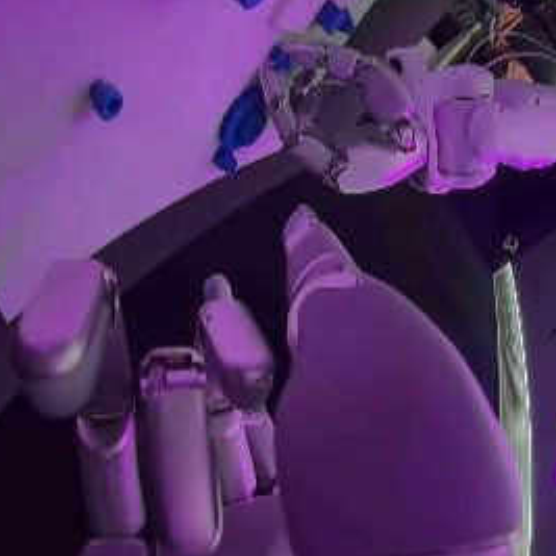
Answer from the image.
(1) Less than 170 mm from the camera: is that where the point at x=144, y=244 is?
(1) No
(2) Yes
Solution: (1)
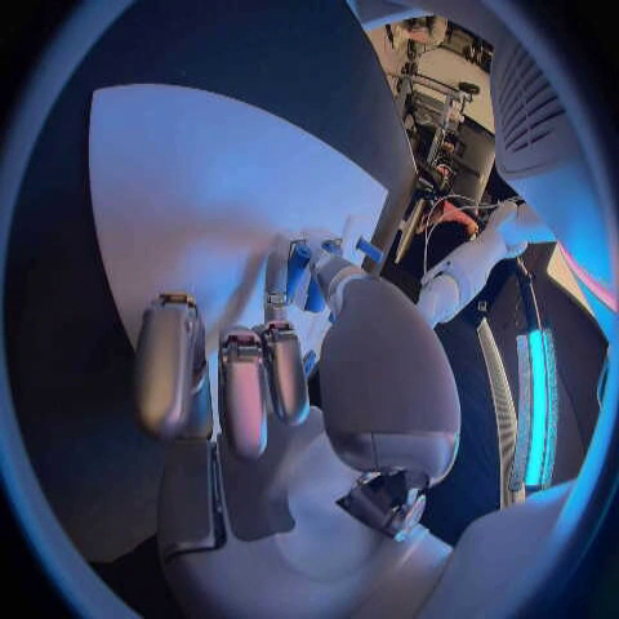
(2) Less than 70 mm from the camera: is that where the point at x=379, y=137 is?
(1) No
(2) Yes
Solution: (1)
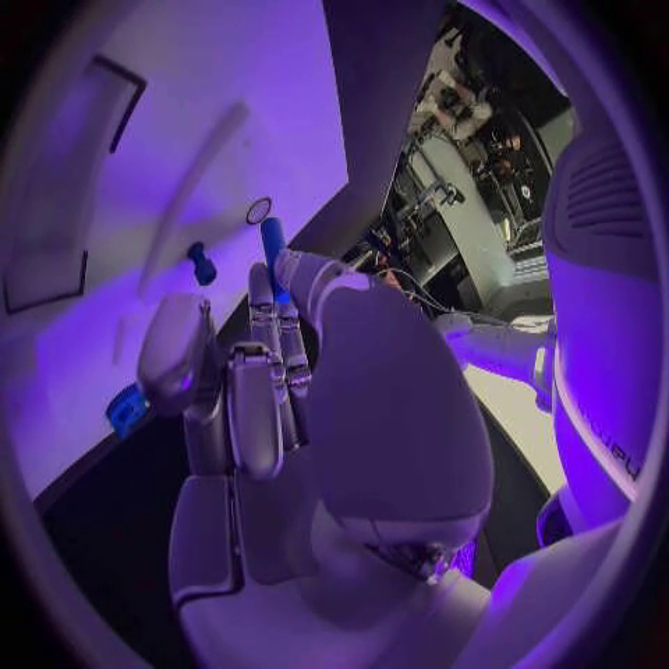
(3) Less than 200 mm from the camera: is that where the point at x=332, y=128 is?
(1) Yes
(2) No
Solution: (1)
